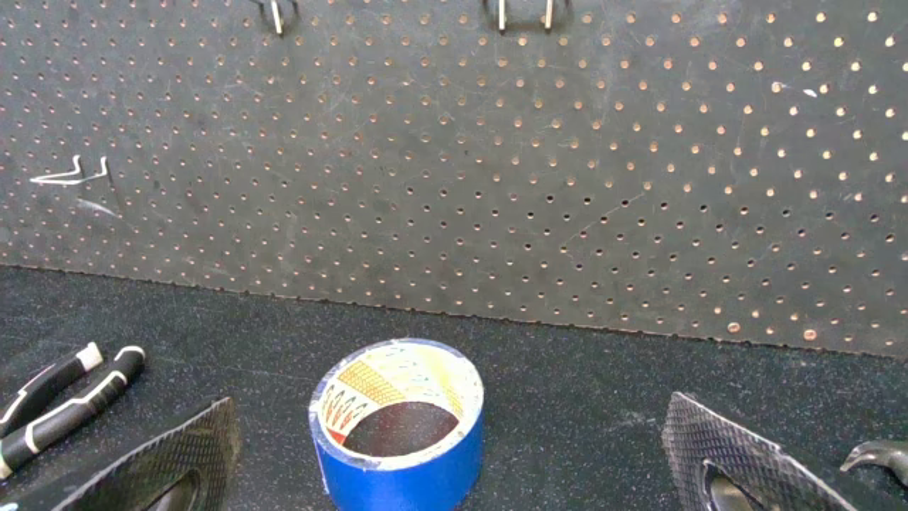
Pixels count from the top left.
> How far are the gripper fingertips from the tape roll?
20.8 cm
